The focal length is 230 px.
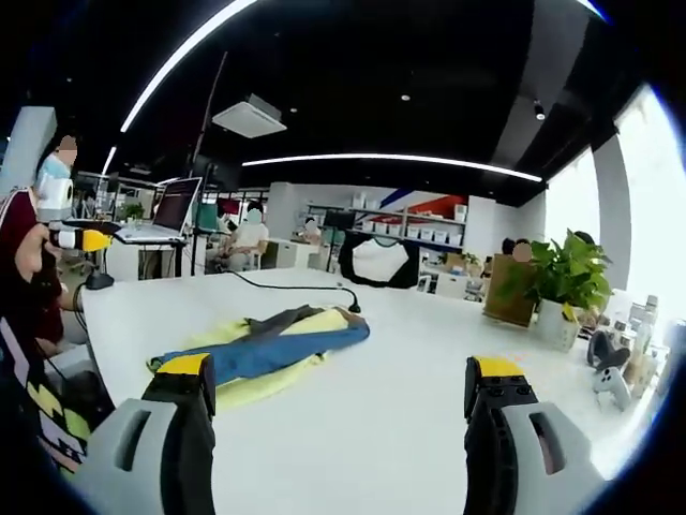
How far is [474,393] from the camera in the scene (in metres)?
0.075

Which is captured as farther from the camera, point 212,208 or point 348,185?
point 348,185

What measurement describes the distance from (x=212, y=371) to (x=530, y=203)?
548.4cm

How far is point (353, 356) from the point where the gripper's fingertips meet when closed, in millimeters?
269

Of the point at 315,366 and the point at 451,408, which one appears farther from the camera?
the point at 315,366

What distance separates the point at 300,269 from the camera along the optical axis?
4.124 ft

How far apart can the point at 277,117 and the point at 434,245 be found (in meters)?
4.082

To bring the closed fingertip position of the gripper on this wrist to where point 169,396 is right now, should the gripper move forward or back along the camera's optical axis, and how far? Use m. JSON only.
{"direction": "back", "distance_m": 0.072}

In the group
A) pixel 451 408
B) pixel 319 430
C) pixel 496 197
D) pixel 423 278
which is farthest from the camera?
pixel 496 197

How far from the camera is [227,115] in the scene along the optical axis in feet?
8.187

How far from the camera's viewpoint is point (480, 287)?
253.7 centimetres

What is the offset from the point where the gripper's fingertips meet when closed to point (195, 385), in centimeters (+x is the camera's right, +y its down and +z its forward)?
(-7.2, -0.1, -5.8)

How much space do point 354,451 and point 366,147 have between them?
477.6 centimetres

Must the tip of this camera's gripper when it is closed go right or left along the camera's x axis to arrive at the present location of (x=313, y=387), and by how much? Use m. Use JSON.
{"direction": "left", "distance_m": 0.047}

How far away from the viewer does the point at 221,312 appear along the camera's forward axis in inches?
17.40

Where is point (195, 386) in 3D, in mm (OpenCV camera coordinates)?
(-61, 54, 68)

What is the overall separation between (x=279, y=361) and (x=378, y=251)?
1075 mm

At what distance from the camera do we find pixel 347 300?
74.4 centimetres

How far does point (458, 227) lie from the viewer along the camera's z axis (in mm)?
4629

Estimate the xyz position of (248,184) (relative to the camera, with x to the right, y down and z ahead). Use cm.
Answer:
(-308.7, -242.8, 684.5)

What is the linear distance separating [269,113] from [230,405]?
3.424 m

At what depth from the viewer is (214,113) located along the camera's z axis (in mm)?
2493

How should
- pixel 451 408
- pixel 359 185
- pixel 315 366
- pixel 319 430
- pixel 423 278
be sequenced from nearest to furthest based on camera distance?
pixel 319 430
pixel 451 408
pixel 315 366
pixel 423 278
pixel 359 185

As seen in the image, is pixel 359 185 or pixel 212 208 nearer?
pixel 212 208

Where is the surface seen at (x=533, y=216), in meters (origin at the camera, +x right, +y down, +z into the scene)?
(3.895, -0.820, 3.285)

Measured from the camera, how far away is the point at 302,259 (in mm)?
3874

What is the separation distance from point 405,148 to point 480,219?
2.352 meters
